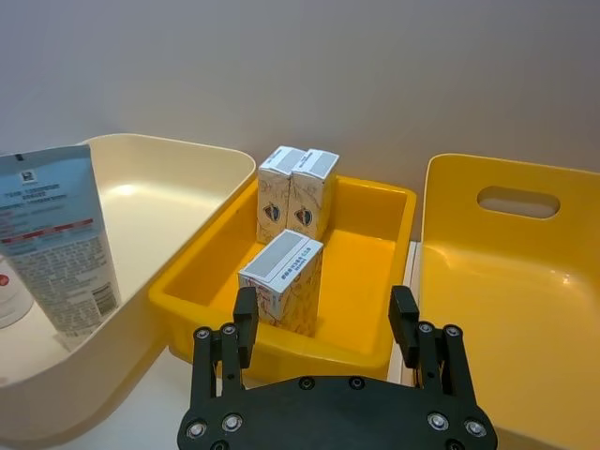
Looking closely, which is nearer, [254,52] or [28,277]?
[28,277]

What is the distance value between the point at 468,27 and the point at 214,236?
294 millimetres

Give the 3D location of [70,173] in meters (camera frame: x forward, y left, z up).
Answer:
(0.238, 0.150, 0.033)

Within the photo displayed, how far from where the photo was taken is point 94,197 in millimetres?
252

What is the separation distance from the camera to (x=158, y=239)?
0.443m

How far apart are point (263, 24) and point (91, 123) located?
0.305 meters

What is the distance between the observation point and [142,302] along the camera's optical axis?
269mm

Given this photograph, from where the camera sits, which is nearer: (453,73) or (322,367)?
(322,367)

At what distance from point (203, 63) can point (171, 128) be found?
0.105 m

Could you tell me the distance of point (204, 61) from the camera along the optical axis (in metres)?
0.421

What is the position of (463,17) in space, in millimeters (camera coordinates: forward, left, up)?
(321, -142, 183)

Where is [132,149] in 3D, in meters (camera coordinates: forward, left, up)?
(0.512, 0.236, 0.105)

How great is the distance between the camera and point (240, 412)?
0.368ft

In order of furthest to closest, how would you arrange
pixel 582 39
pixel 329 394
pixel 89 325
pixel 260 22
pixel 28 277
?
pixel 260 22 > pixel 582 39 > pixel 89 325 > pixel 28 277 > pixel 329 394

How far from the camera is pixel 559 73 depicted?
321 millimetres

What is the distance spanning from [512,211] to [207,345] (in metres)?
0.375

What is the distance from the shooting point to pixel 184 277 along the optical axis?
301 mm

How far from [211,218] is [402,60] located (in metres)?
0.239

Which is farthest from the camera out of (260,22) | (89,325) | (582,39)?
(260,22)

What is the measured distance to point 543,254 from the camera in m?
0.405

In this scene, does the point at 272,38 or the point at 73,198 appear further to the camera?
the point at 272,38

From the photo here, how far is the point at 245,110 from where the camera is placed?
43.8 cm

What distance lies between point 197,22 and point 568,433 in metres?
0.508
